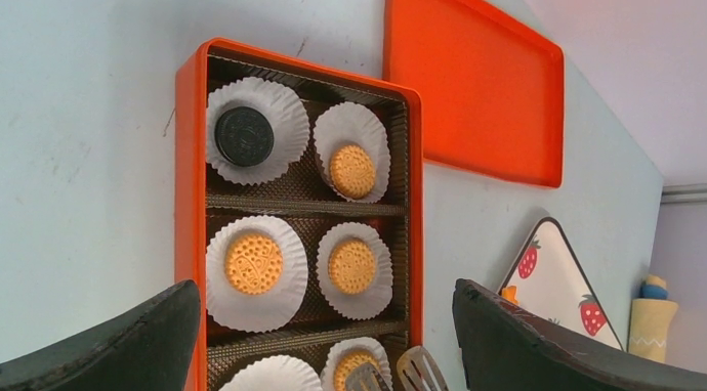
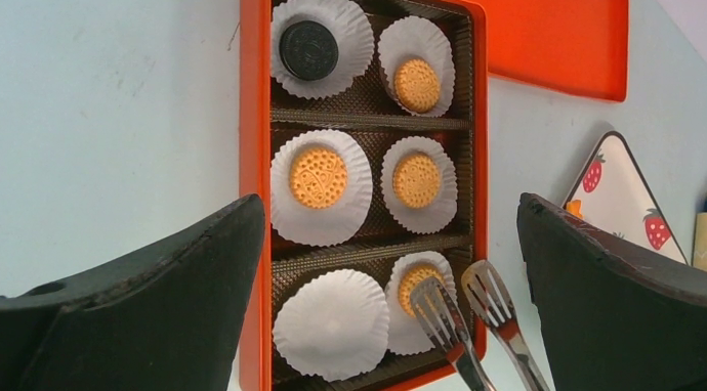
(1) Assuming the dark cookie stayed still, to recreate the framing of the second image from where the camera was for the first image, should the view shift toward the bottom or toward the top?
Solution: toward the bottom
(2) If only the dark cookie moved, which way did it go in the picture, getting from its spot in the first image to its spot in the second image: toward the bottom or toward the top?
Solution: toward the top
